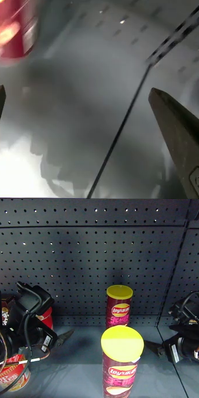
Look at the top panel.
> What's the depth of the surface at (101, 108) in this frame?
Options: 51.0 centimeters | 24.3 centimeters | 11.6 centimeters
24.3 centimeters
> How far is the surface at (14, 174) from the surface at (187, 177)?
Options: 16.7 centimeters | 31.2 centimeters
16.7 centimeters
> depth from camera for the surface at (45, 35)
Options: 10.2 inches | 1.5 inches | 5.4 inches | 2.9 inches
10.2 inches
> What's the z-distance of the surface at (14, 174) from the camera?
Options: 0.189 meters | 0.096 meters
0.189 meters
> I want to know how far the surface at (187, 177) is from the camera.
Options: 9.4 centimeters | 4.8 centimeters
9.4 centimeters
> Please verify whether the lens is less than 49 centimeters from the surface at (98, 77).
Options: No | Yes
Yes
